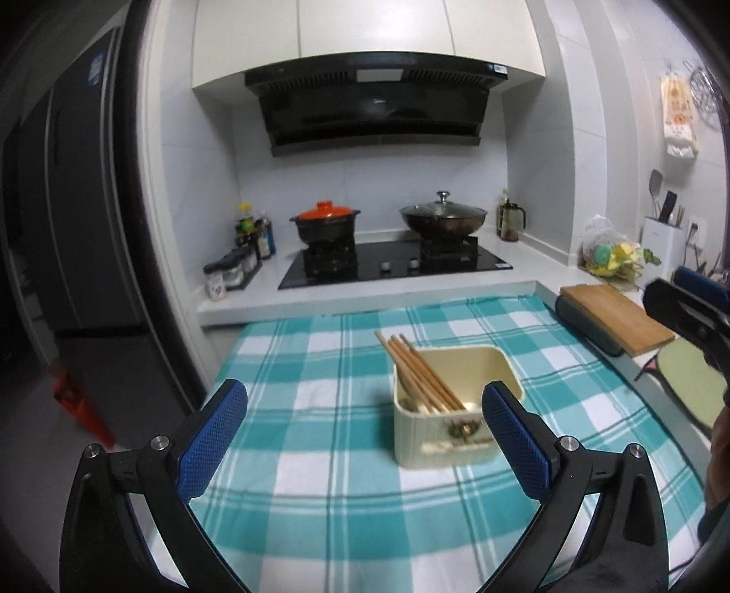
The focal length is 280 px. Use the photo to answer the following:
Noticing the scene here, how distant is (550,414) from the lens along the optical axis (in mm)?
371

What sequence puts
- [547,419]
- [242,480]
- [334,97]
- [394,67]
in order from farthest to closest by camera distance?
[334,97], [394,67], [547,419], [242,480]

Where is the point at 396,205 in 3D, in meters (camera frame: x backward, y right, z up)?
(-1.191, 0.149, 0.427)

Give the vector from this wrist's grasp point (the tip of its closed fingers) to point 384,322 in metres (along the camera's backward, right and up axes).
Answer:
(-0.570, 0.056, -0.016)

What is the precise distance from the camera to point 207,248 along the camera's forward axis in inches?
32.03

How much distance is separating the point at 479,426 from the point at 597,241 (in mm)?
832

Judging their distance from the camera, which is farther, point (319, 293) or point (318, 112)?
point (318, 112)

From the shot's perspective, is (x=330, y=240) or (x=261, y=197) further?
(x=261, y=197)

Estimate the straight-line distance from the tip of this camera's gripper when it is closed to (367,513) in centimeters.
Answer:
27.5

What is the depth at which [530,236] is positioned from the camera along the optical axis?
40.80 inches

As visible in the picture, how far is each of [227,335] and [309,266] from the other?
34.8 cm

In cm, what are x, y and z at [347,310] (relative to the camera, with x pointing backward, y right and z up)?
(-74.2, -4.0, -2.2)

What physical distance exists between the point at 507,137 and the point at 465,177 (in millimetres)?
308

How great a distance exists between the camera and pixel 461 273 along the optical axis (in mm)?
816

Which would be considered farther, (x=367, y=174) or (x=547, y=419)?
(x=367, y=174)

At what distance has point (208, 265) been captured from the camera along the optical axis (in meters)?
0.747

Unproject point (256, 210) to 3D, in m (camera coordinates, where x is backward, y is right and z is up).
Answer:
(-1.158, -0.479, 0.414)

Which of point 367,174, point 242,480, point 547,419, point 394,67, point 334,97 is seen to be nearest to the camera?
point 242,480

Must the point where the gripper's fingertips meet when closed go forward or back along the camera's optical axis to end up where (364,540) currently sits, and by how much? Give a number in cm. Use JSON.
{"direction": "forward", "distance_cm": 11.5}

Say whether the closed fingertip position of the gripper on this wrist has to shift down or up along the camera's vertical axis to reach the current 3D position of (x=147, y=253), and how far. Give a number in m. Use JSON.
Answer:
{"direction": "up", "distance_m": 0.160}

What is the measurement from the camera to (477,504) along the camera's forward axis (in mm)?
269

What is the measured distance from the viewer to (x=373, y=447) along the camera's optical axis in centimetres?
37.9

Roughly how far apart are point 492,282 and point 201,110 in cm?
111.4

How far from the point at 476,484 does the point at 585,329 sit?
0.463m

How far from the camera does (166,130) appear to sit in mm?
524

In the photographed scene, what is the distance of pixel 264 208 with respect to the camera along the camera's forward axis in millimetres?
1156

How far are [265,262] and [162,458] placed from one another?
3.642ft
